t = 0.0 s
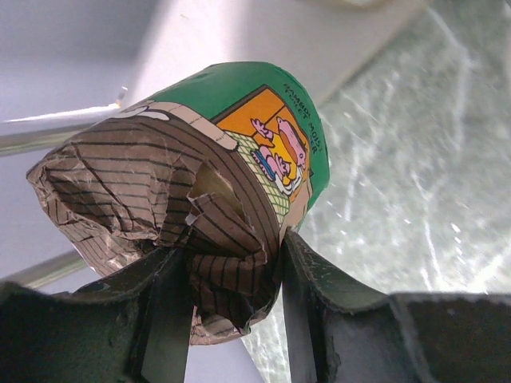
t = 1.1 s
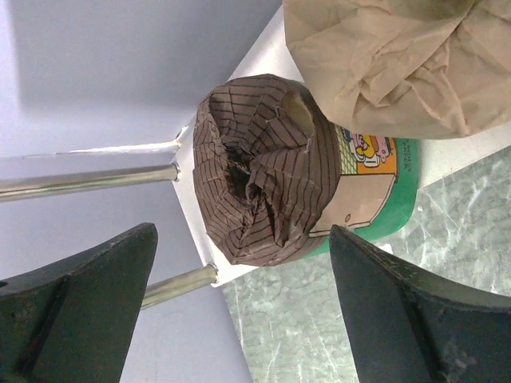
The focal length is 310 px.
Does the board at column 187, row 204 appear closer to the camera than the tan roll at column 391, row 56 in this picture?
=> nope
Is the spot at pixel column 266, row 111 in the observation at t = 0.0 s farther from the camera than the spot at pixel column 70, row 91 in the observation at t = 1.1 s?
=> nope
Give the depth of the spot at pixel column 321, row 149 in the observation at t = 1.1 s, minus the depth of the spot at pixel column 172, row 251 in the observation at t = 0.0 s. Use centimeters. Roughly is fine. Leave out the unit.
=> 3
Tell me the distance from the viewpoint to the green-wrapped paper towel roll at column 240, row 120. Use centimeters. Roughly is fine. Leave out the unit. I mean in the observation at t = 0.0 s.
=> 13
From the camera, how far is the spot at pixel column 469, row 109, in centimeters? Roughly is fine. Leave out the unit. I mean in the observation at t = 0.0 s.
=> 24
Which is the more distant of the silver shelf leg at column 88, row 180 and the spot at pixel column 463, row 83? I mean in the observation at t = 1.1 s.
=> silver shelf leg at column 88, row 180
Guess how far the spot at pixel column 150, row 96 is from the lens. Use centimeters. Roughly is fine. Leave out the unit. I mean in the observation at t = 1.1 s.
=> 46
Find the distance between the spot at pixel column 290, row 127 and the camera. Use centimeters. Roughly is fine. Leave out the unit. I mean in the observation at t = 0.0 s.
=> 14
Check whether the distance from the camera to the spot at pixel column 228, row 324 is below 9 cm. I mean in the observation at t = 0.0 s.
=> nope
